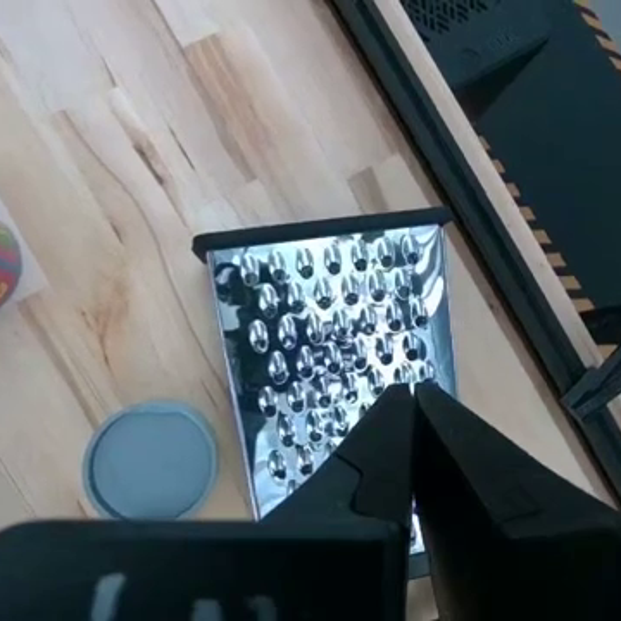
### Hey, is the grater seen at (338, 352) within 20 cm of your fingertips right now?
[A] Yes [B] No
A

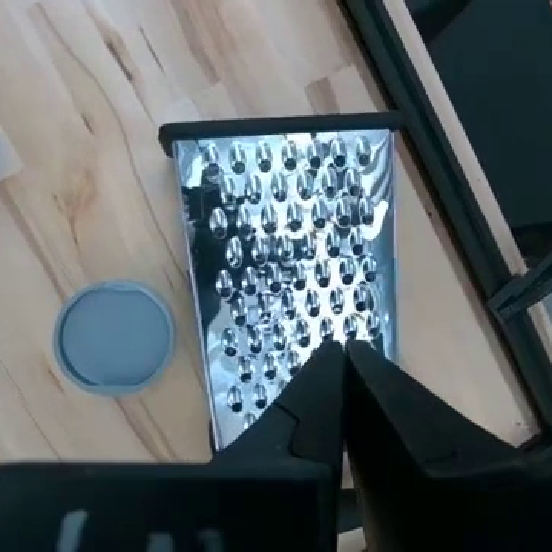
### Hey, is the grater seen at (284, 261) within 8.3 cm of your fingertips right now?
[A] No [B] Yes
A

